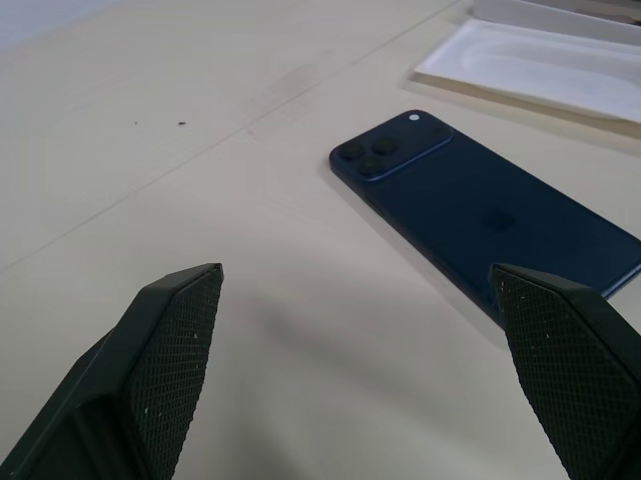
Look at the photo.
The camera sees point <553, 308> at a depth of 8 centimeters.
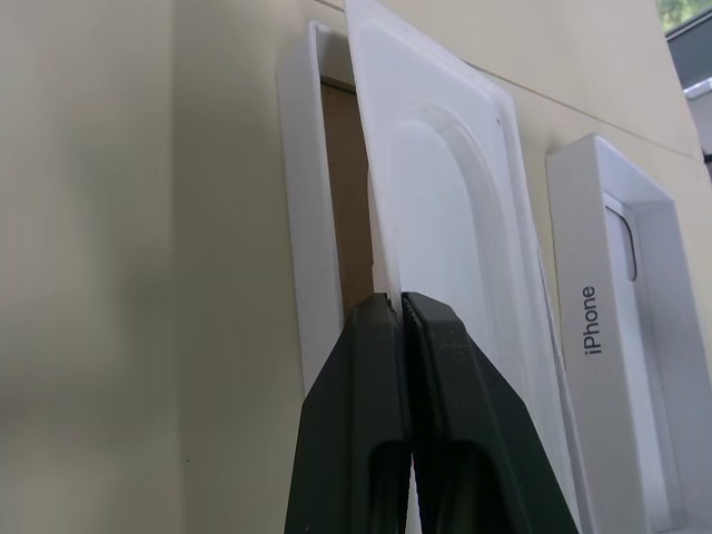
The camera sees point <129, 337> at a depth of 10 centimeters.
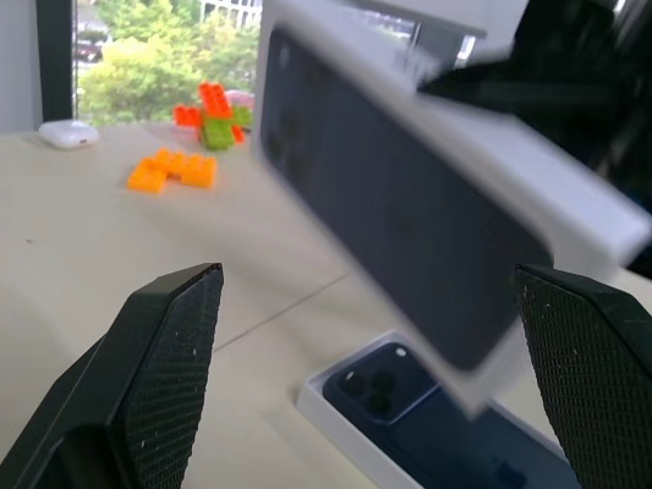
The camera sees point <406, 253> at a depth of 20 centimeters.
